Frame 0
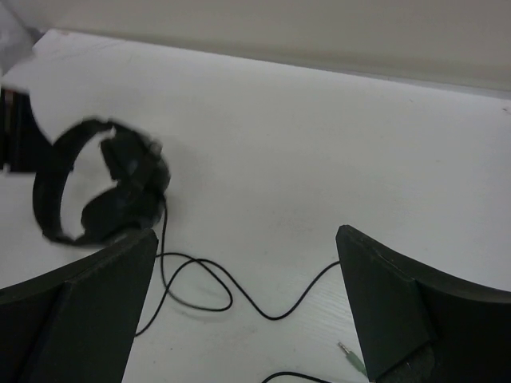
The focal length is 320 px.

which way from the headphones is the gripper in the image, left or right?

right

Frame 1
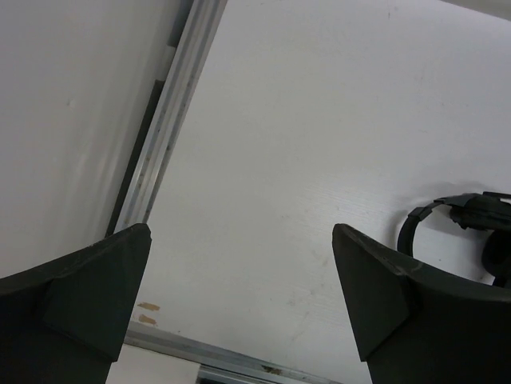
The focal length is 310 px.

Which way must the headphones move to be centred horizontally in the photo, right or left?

left

